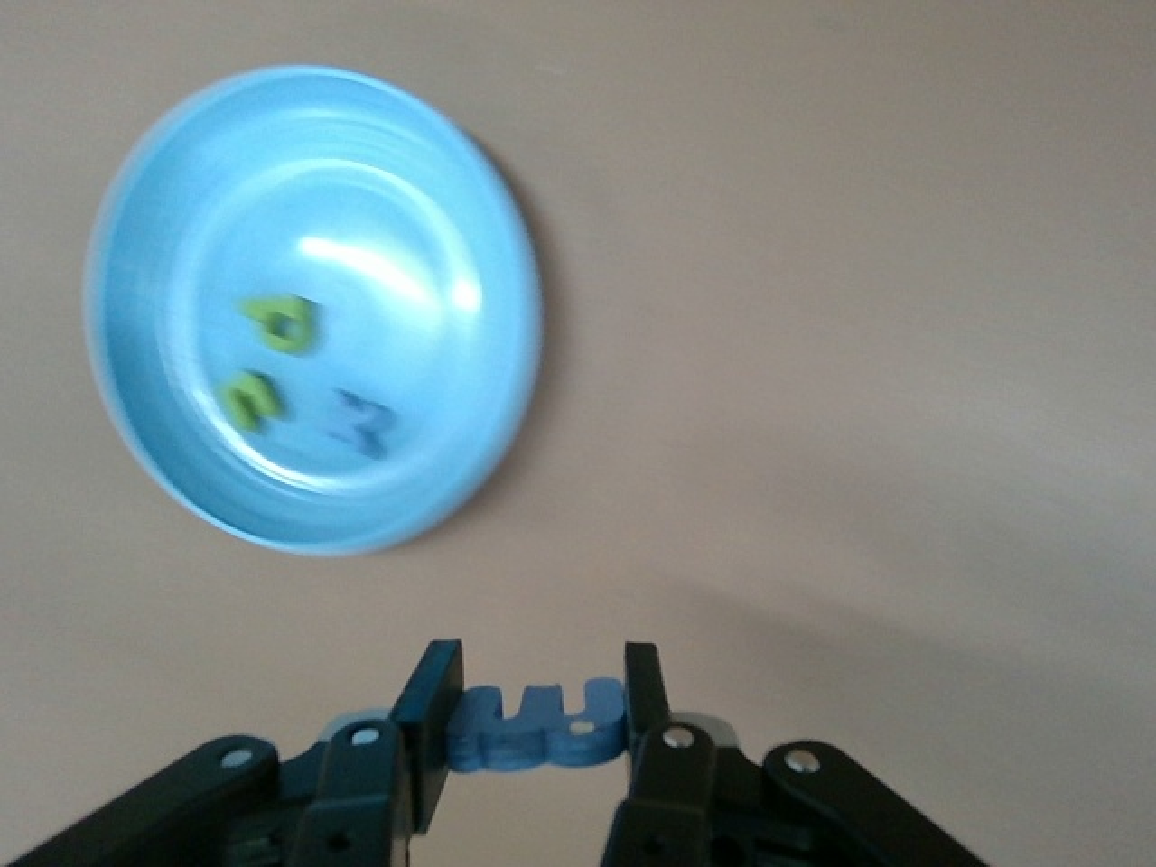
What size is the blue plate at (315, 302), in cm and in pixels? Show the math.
Actual size: about 19.6 cm
Edge pixels: (313, 67), (313, 553)
Size in pixels = 553 - 67 = 486 px
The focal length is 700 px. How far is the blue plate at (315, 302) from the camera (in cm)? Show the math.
Depth = focal length * actual size / size in pixels = 700 * 19.6 / 486 = 28.2 cm
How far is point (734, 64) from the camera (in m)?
0.271
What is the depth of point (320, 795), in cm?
9.5
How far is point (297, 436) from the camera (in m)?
0.315
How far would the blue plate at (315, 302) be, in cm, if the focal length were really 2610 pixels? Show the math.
Depth = focal length * actual size / size in pixels = 2610 * 19.6 / 486 = 105.3 cm
